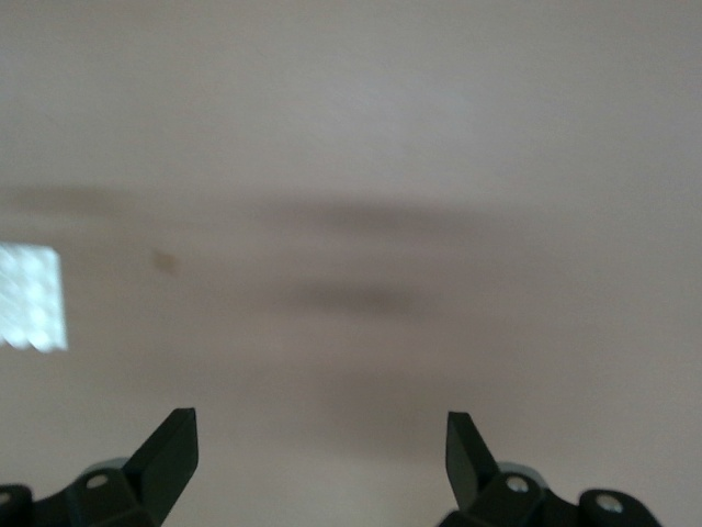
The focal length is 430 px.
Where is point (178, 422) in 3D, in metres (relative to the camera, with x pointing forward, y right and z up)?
(0.137, -0.057, -0.051)

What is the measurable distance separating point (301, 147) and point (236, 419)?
0.355 meters

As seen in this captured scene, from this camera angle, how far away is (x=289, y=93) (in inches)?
17.89

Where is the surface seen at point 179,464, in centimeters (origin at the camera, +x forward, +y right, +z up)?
(13.5, -5.6, -6.4)

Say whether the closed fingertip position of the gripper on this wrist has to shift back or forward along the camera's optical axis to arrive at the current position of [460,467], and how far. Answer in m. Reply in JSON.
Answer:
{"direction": "back", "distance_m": 0.033}

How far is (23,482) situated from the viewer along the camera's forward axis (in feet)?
1.961

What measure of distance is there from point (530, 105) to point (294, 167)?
0.259m

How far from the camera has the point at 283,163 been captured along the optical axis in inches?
18.58

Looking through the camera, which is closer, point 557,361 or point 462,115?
point 462,115

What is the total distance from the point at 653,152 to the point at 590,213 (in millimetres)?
86

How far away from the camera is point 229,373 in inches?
21.16

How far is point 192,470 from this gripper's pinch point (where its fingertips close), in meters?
0.051

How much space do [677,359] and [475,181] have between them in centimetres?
32.2

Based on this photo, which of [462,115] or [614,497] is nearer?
[614,497]

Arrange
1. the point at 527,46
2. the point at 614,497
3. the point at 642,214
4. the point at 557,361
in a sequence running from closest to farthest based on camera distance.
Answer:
the point at 614,497, the point at 527,46, the point at 642,214, the point at 557,361

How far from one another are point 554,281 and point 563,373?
117 mm

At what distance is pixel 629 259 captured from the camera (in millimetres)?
473

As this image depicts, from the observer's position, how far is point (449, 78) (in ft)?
1.444

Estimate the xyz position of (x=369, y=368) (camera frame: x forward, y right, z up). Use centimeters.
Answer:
(52.3, 1.9, -12.7)

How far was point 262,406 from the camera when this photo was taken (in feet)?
1.789

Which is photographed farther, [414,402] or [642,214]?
[414,402]

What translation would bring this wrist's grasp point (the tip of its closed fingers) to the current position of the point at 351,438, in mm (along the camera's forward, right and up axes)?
(384, 8, -164)

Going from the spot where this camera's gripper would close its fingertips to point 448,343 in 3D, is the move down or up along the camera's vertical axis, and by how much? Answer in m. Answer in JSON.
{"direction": "down", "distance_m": 0.034}

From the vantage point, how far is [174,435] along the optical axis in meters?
0.131

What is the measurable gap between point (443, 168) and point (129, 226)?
14.58 inches

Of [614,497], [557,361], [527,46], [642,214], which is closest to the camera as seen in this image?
[614,497]

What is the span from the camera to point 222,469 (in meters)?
0.572
